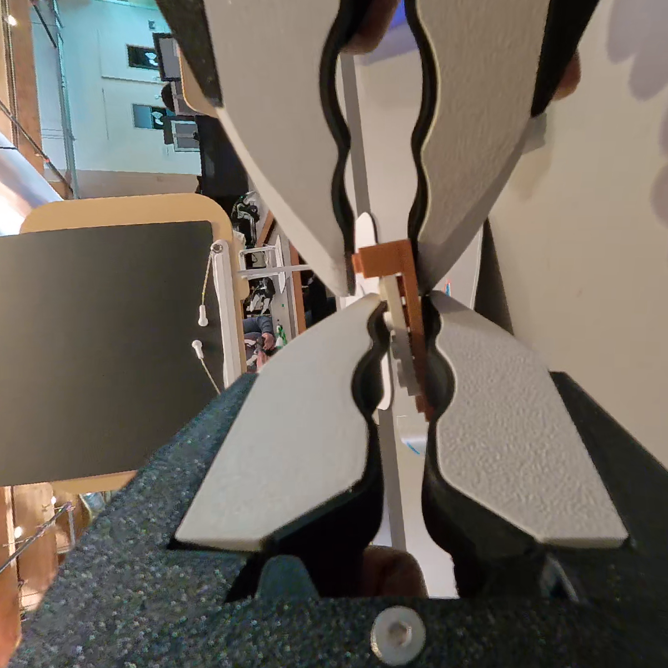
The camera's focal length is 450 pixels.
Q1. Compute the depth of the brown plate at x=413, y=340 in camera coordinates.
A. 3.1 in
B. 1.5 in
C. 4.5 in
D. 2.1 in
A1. C

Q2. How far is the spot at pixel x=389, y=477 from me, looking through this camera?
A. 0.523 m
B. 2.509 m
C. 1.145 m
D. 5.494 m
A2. A

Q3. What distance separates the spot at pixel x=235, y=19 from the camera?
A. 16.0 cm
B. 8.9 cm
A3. B

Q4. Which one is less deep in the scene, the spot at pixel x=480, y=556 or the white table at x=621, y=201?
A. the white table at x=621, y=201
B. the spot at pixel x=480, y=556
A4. B

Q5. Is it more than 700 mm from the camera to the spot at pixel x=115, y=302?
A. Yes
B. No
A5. B

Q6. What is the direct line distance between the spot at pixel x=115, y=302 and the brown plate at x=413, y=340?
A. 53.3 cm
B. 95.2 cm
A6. A

